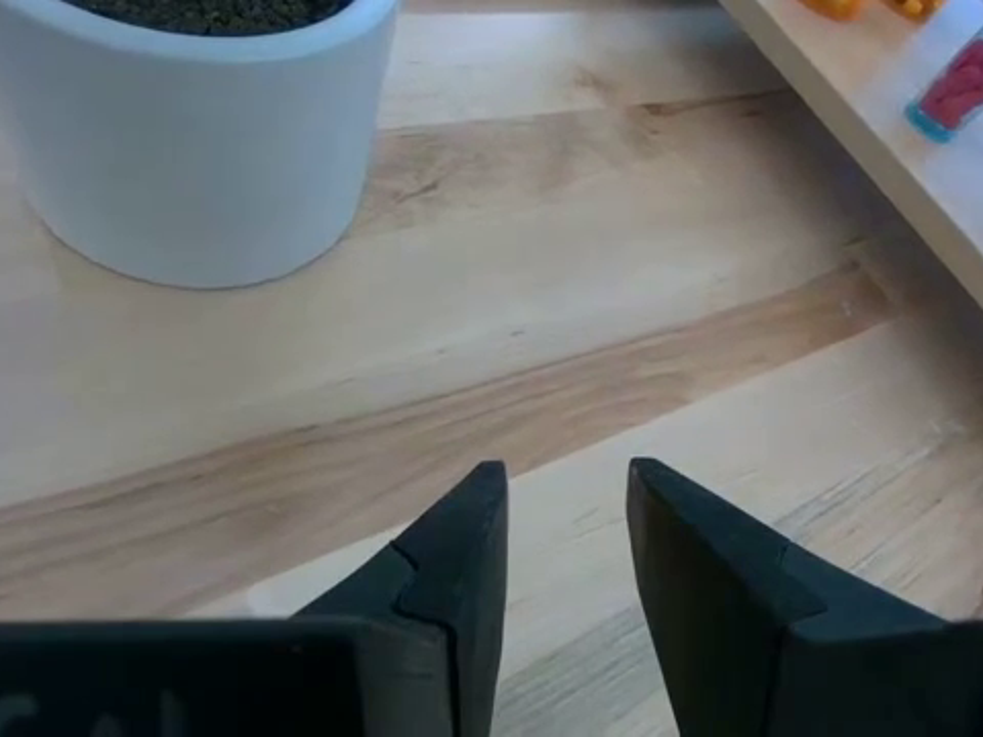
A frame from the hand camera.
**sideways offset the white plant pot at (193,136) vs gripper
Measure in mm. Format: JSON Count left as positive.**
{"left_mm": 73}

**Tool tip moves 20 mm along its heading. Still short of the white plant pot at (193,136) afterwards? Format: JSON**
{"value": true}

